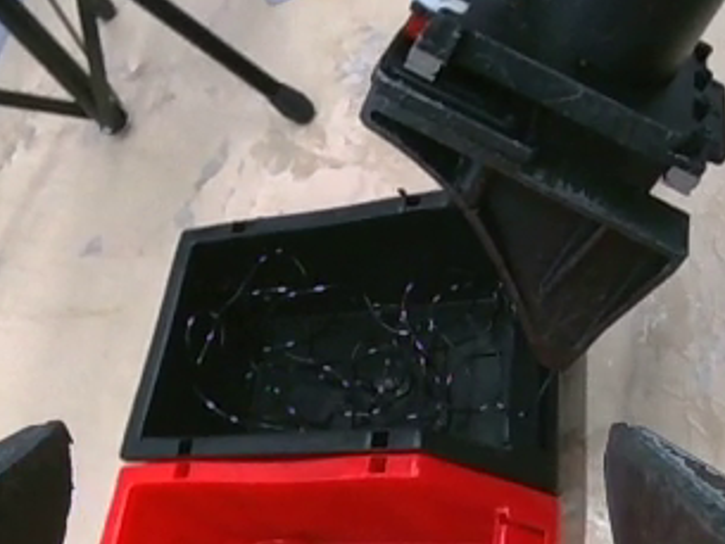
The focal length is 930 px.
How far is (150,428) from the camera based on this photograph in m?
0.405

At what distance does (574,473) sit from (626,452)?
267 mm

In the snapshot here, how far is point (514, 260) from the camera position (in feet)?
0.959

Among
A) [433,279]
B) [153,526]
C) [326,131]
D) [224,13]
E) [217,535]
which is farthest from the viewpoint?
[224,13]

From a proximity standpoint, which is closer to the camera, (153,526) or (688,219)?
(688,219)

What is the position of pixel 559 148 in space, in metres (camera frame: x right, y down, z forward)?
(0.056, -0.035, 0.261)

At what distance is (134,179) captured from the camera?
62.5 centimetres

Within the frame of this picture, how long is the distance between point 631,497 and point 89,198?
55.6 cm

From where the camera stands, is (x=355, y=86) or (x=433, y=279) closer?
(x=433, y=279)

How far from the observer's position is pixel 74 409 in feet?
1.755

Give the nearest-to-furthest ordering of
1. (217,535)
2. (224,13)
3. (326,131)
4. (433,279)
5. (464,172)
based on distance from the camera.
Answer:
1. (464,172)
2. (217,535)
3. (433,279)
4. (326,131)
5. (224,13)

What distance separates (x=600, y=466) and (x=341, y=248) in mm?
153

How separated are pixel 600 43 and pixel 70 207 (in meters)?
0.469

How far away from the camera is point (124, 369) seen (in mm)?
536

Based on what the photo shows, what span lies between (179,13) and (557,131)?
33.1cm

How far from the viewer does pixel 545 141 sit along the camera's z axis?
0.852 feet

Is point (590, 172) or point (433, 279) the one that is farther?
point (433, 279)

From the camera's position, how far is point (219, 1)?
69.5 cm

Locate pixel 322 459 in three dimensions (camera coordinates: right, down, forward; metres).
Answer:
(-0.016, 0.073, 0.358)

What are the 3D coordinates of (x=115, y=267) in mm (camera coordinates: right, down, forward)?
(-155, -3, 585)

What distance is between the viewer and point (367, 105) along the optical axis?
259mm

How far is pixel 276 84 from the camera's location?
1.861 feet

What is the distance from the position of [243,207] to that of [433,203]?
0.633ft
